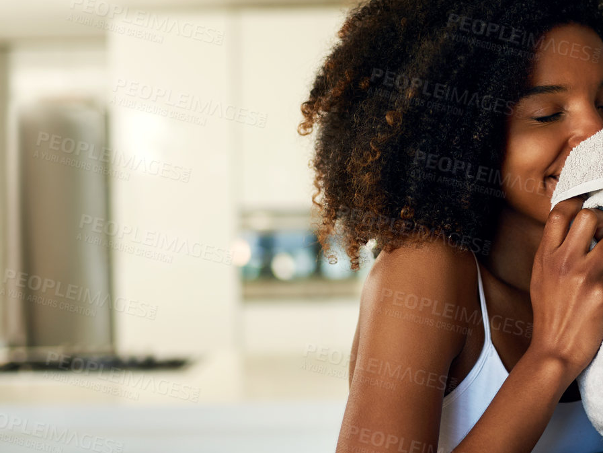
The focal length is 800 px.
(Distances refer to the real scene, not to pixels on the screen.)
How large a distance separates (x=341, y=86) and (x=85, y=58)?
14.5ft

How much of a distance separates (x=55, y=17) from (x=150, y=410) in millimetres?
3285

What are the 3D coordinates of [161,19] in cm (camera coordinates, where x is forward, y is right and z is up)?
(440, -73, 109)

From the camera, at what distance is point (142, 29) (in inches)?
174

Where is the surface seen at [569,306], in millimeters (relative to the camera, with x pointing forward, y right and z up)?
(705, 243, -73)

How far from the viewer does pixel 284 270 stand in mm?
4302

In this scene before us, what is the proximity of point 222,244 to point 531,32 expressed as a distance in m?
3.48

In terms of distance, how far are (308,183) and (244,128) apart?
1.47 ft

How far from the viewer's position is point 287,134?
4.29 meters

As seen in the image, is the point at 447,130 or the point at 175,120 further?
the point at 175,120

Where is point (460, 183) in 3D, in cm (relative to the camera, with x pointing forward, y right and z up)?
(94, 19, 5)

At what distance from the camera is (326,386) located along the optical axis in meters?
2.27

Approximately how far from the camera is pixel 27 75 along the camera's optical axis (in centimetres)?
517

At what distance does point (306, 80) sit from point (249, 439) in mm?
2124

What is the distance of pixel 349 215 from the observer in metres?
1.01

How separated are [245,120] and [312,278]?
0.90m

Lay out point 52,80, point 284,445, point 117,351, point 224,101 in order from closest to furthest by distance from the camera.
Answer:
point 284,445
point 117,351
point 224,101
point 52,80

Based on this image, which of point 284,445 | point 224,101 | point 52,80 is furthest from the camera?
point 52,80

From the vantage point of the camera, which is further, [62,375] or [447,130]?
[62,375]

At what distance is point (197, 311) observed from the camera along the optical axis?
4345 millimetres

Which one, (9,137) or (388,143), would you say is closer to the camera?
(388,143)

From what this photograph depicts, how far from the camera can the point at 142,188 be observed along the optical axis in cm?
441

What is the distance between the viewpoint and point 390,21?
1018 mm
